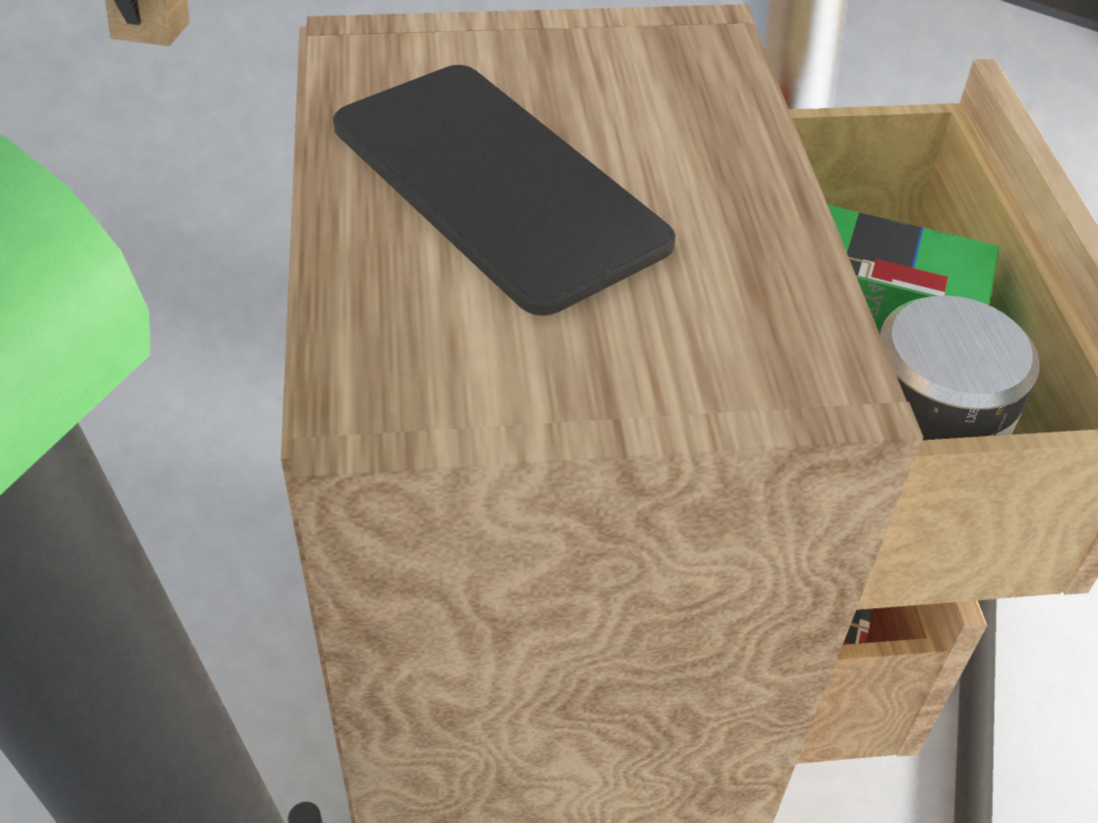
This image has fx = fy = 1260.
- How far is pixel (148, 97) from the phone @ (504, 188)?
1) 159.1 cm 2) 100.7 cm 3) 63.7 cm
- 2)
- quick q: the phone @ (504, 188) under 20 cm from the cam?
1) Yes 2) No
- 2)
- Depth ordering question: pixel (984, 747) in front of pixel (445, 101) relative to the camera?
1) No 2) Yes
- 1)
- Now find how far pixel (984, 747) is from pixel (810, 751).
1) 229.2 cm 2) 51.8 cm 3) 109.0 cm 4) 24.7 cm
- 4)
